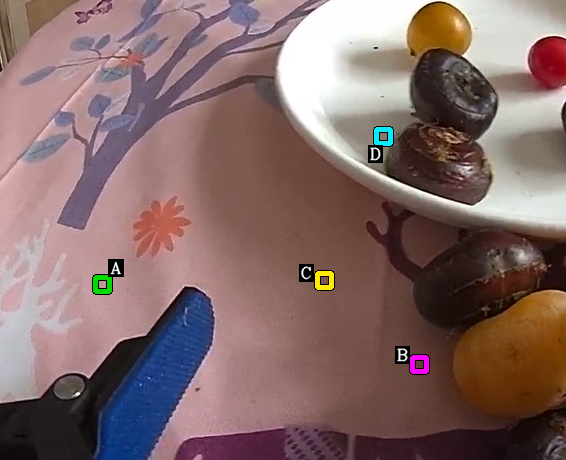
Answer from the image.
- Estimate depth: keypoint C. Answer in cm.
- 17.2 cm
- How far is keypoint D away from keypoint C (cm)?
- 7.9 cm
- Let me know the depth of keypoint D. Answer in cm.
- 20.7 cm
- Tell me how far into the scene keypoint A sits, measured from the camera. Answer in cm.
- 19.7 cm
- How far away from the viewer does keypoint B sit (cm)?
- 14.2 cm
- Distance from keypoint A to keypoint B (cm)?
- 13.9 cm
